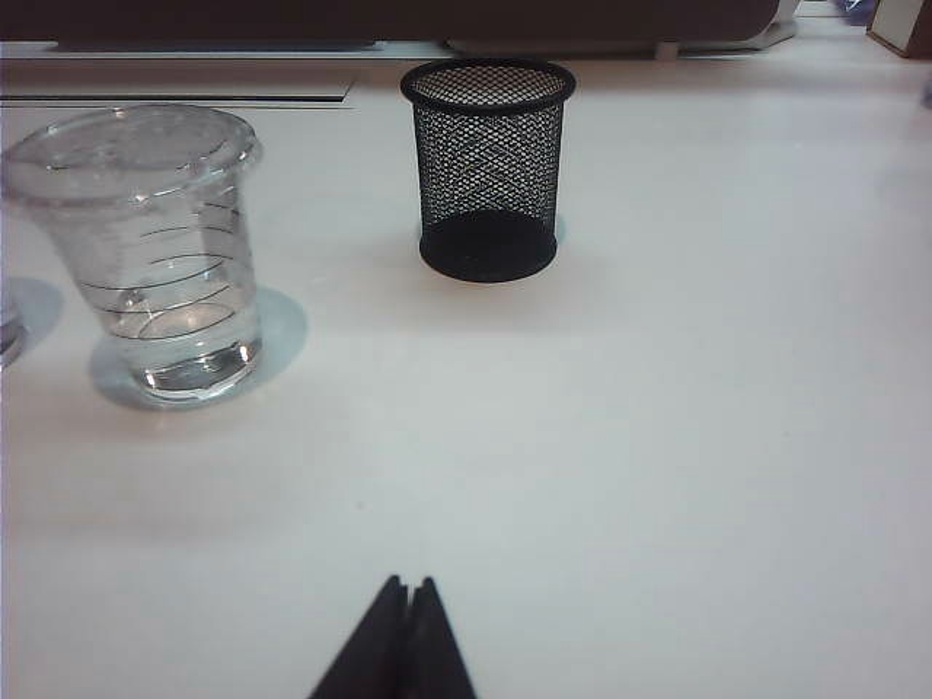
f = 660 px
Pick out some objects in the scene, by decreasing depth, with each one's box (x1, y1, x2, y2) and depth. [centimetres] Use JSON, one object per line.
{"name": "black mesh pen holder", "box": [400, 58, 575, 283], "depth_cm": 32.8}
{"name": "clear plastic cup", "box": [3, 105, 261, 400], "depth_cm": 23.2}

